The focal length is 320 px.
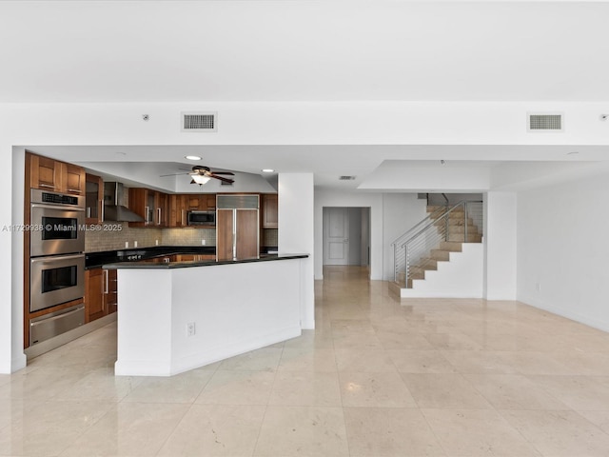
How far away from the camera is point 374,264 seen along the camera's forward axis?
8.91 metres

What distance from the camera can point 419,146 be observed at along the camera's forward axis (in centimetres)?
303

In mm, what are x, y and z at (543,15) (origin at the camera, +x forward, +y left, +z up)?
(1743, -1322, 1175)

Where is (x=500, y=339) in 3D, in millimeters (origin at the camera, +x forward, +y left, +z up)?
(4074, -2536, -1431)

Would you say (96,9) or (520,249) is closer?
(96,9)

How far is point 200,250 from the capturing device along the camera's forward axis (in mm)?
7367

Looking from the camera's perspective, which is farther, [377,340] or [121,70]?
[377,340]

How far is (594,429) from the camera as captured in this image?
7.32 feet

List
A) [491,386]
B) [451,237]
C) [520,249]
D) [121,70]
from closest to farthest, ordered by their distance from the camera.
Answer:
[121,70] < [491,386] < [520,249] < [451,237]

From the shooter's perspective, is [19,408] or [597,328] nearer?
[19,408]

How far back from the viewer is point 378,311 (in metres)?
5.48

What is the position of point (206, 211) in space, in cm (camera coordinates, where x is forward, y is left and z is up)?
(712, 222, 38)

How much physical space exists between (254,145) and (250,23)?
4.22ft

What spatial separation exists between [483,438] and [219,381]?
2.14m

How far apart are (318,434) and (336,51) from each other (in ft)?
8.48

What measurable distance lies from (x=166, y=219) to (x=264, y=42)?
19.5ft

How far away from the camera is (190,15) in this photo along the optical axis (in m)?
1.76

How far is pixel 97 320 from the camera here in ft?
14.6

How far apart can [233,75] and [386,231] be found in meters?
7.26

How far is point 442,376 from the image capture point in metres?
3.02

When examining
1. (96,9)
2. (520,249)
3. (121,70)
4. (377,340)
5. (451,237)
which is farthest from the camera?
(451,237)

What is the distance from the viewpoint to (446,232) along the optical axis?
7586mm

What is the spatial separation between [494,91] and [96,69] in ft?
10.5
